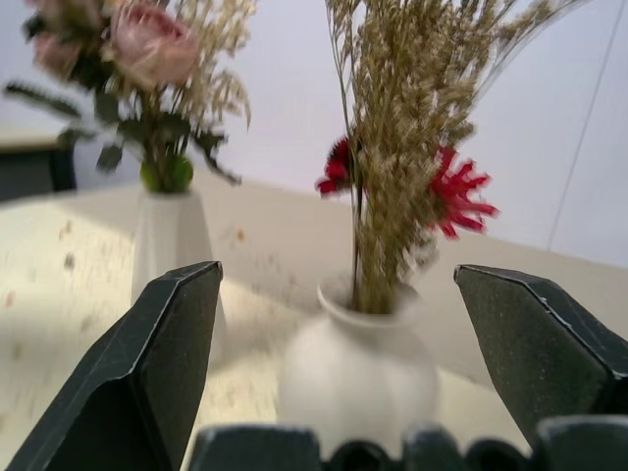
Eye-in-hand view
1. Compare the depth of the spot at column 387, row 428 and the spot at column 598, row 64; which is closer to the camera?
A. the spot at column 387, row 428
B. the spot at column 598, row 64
A. the spot at column 387, row 428
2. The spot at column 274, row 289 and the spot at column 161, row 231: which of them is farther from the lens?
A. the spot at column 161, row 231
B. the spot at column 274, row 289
B. the spot at column 274, row 289
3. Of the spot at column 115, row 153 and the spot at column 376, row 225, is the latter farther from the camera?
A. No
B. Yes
A. No
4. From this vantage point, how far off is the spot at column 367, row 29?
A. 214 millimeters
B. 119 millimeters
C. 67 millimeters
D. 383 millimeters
B. 119 millimeters
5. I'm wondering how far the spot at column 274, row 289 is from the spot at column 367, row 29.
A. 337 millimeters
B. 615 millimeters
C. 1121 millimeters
A. 337 millimeters
